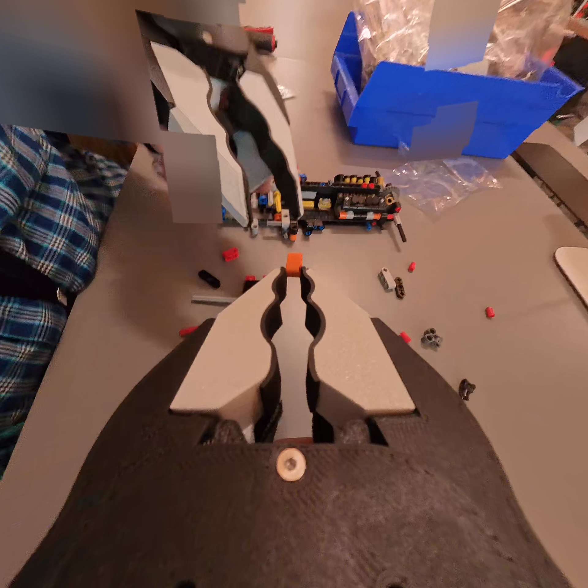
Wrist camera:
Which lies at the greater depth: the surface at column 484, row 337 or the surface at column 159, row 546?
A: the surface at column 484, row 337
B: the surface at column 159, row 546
A
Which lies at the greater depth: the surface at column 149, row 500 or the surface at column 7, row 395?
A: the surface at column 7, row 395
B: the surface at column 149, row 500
A
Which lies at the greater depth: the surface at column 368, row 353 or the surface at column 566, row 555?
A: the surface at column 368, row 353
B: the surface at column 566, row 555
B
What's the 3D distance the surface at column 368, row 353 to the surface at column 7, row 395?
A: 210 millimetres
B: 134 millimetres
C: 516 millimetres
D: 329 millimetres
A
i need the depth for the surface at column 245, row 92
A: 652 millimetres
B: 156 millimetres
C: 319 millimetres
B
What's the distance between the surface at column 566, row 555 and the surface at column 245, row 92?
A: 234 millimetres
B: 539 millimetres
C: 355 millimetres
C
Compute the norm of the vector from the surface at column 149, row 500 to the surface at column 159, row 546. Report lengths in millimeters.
7 millimetres
